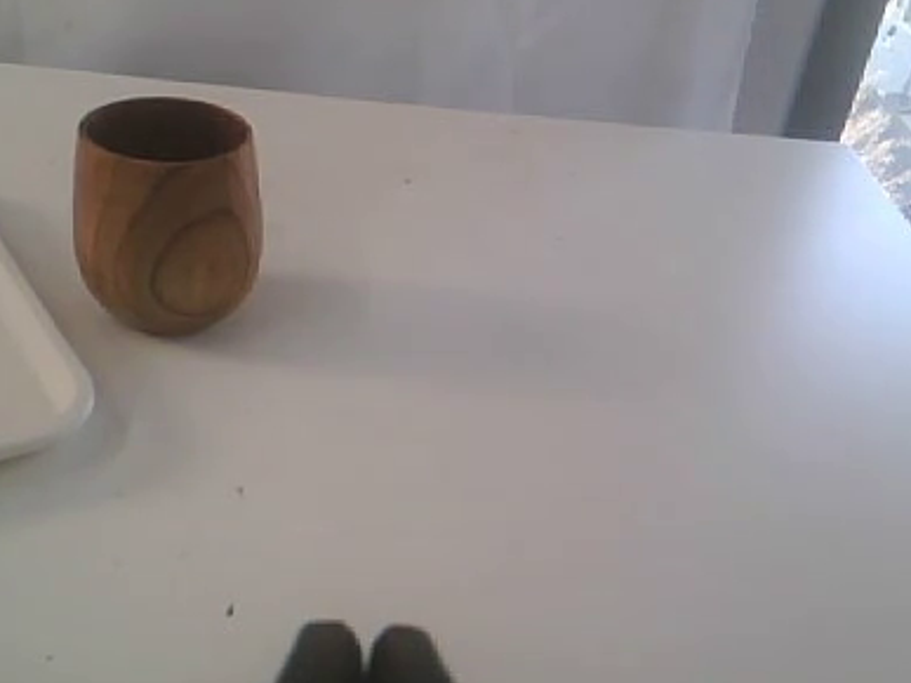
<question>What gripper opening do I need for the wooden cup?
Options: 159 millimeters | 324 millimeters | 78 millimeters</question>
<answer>78 millimeters</answer>
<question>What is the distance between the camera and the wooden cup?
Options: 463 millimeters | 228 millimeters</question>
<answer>463 millimeters</answer>
